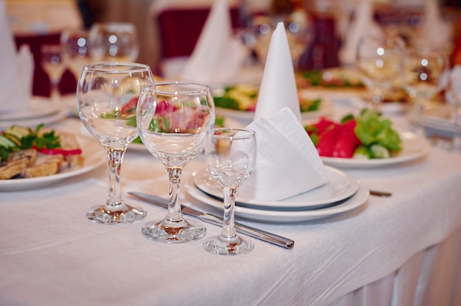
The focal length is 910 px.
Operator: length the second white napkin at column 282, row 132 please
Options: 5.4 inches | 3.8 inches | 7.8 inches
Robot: 7.8 inches
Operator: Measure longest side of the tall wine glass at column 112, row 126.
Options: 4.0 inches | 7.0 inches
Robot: 7.0 inches
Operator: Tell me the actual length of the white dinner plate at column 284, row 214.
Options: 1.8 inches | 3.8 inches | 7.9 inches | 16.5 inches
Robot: 7.9 inches
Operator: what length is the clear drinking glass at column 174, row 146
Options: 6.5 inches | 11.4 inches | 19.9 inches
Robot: 6.5 inches
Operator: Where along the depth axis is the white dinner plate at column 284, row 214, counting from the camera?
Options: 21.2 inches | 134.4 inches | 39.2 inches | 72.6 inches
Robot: 39.2 inches
